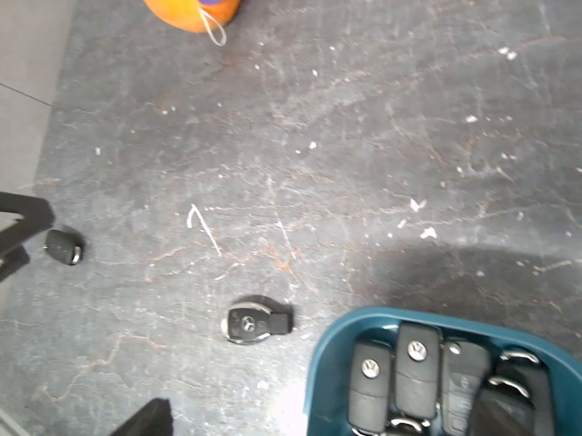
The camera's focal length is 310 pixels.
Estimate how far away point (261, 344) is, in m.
0.297
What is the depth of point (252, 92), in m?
0.334
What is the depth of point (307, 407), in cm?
20.6
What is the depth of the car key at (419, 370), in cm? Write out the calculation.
Physical size ~ 3.1 cm
Opposite edges: (395, 369), (439, 371)
Apparent size = sqrt((439 - 395)**2 + (371 - 369)**2) = 44 px
Depth = focal length * physical size / apparent size = 310 * 3.1 / 44 = 21.8 cm
